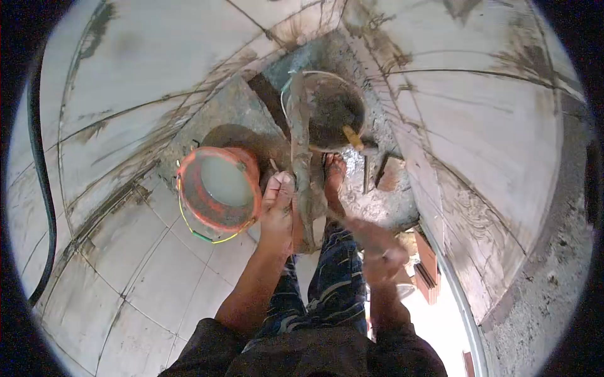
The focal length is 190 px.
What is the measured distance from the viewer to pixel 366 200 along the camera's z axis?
1.038 metres

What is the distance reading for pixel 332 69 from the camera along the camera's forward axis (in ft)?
2.348

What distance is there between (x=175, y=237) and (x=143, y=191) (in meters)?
0.269

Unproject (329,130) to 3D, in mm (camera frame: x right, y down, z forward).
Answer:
(98, -235, 740)

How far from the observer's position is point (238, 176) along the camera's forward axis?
24.02 inches

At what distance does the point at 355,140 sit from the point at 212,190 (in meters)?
0.516

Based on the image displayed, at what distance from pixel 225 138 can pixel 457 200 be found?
2.503ft

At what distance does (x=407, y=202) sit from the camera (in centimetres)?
99.3

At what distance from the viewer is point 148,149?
0.493 m

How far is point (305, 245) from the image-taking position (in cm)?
28.4

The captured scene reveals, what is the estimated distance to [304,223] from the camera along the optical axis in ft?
0.940

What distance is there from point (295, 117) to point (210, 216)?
0.488 m

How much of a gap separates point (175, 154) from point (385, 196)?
3.502 ft

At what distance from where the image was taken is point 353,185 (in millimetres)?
997

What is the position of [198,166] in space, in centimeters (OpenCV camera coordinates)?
(-36.5, -8.0, 59.4)

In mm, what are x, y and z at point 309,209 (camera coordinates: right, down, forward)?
(7, 30, 292)

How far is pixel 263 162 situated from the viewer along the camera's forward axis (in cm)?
65.2
